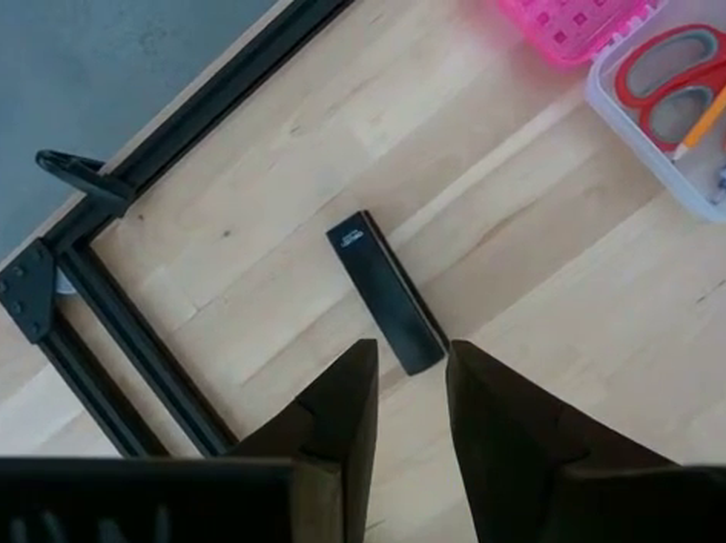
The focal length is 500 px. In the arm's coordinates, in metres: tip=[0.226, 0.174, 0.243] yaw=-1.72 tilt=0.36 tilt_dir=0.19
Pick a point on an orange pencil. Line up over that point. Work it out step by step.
Orange pencil: at (699, 131)
Where the gripper would land: (426, 304)
Gap right in the image ≈ 0.180 m
Gap up in the image ≈ 0.116 m
Image right, in the arm's axes = (cos(yaw), sin(yaw)) = (cos(-1.72), sin(-1.72)) = (-0.149, -0.989)
Image up, in the arm's axes = (-sin(yaw), cos(yaw)) = (0.989, -0.149)
Move = gap right × image right + gap up × image up = 0.180 × (-0.149, -0.989) + 0.116 × (0.989, -0.149) = (0.088, -0.195) m
Target = tip + move = (0.226, 0.174) + (0.088, -0.195) = (0.314, -0.021) m
Length of the move = √(0.088² + (-0.195)²) = 0.214 m
Already lined up (within 0.02 m)? 0.214 ≥ 0.02, so no
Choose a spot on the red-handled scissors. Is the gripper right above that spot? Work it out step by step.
Red-handled scissors: at (699, 82)
Where the gripper would land: (426, 304)
Gap right in the image ≈ 0.181 m
Gap up in the image ≈ 0.149 m
Image right, in the arm's axes = (cos(yaw), sin(yaw)) = (cos(-1.72), sin(-1.72)) = (-0.149, -0.989)
Image up, in the arm's axes = (-sin(yaw), cos(yaw)) = (0.989, -0.149)
Move = gap right × image right + gap up × image up = 0.181 × (-0.149, -0.989) + 0.149 × (0.989, -0.149) = (0.120, -0.201) m
Target = tip + move = (0.226, 0.174) + (0.120, -0.201) = (0.346, -0.027) m
Length of the move = √(0.120² + (-0.201)²) = 0.234 m
Lined up (within 0.02 m)? 0.234 ≥ 0.02, so no
